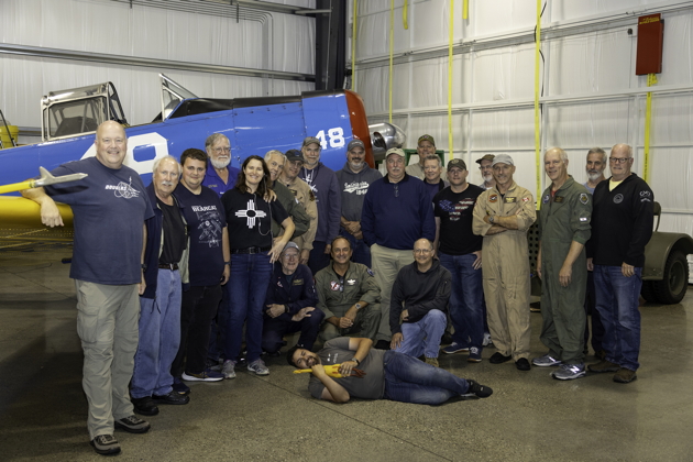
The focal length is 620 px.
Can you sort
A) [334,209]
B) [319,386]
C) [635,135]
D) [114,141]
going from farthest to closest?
[635,135]
[334,209]
[319,386]
[114,141]

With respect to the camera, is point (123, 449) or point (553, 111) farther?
point (553, 111)

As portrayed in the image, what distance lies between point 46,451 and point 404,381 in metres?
2.17

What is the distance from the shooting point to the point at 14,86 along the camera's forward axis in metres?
13.4

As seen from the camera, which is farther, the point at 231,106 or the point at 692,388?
the point at 231,106

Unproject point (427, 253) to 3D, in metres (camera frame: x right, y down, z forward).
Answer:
(0.65, 0.18, 5.01)

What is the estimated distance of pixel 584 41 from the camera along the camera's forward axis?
37.6 feet

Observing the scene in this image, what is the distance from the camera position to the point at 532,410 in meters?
4.03

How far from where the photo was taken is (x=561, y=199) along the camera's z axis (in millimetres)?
4918

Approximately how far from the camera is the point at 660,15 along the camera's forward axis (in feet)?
33.3

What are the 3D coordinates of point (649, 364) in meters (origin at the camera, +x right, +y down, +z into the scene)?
(2.52, 1.11, 5.17)

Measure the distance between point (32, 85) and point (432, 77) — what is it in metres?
8.98

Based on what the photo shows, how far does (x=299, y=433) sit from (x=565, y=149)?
980cm

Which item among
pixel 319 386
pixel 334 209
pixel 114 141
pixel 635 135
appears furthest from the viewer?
pixel 635 135

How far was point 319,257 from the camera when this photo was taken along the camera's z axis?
5984 mm

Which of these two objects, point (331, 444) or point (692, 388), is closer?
point (331, 444)

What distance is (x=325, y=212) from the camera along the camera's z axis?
5863 mm

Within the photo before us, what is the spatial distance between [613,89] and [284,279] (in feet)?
26.9

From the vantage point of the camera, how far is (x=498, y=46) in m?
13.1

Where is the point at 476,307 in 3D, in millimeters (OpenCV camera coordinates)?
(1123, 659, 5348)

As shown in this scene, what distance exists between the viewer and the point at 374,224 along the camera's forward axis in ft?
19.0

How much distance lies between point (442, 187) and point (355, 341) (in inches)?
97.0

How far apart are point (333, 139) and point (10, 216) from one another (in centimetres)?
396
